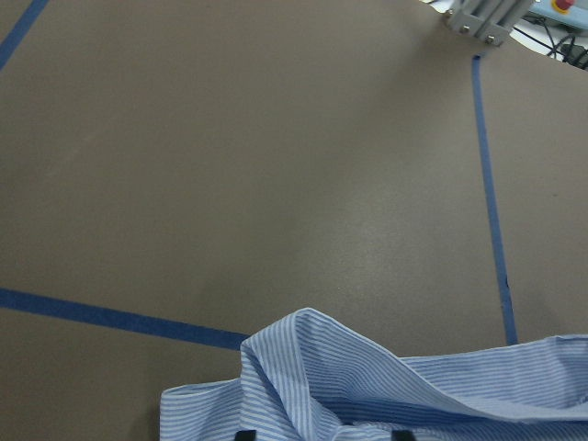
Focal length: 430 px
Q1. Answer this for the image: the spot at <44, 199> closer to the camera than the spot at <253, 391>?
A1. No

Q2. How far away from the viewer does the spot at <106, 427> sit? Round it.
A2. 0.22 metres

Q3. How far does the spot at <255, 162> lie from the point of view of this shot? Round it.
A3. 0.32 metres

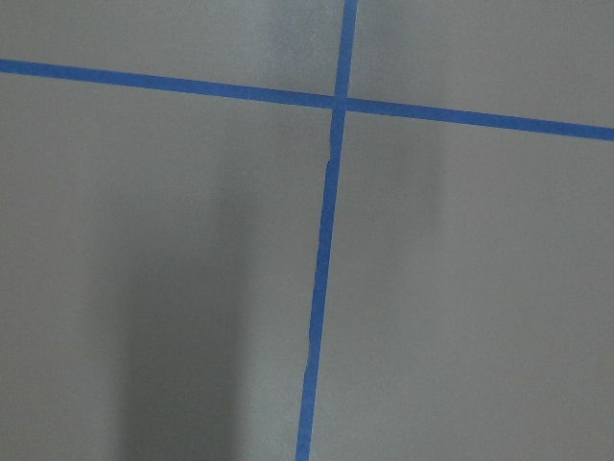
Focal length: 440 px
Q4. How far away from the viewer does the spot at <466, 420> sit? Round it.
A4. 0.34 metres

Q5. How far does the spot at <42, 257> lie from the point of view of this shot? Round it.
A5. 0.33 metres

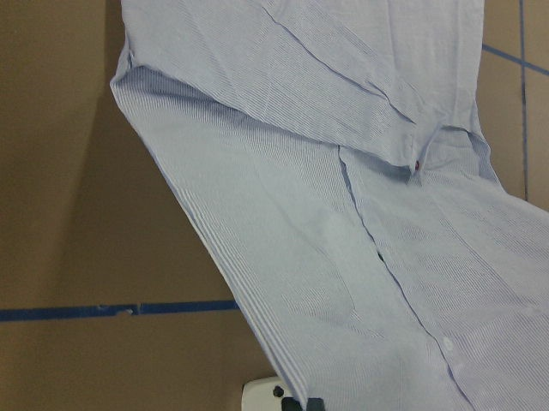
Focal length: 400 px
Q6. How far away from the viewer does the spot at <46, 40> sit? Round it.
A6. 0.36 metres

Q7. How far does the spot at <460, 180> lie from the point of view of this shot? Round it.
A7. 0.56 metres

